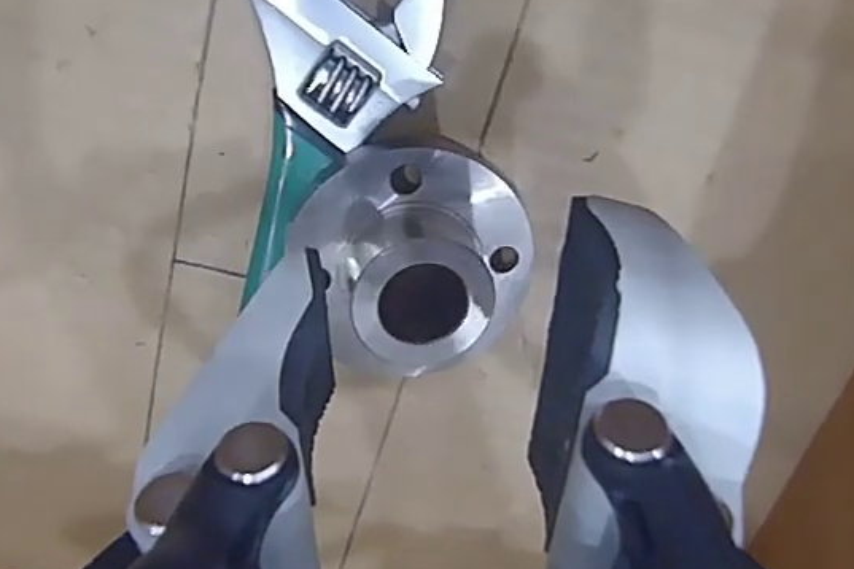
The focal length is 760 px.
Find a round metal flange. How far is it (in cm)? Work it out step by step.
Pixel: (425, 245)
Edges: (374, 147), (460, 359)
Span in the image = √((460 - 374)² + (359 - 147)²) = 229 px
True span ≈ 4.8 cm
Distance = focal length · true span / span in the image = 760 · 4.8 / 229 = 15.9 cm
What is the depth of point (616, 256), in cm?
10.5
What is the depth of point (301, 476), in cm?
8.7
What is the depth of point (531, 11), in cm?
15.9
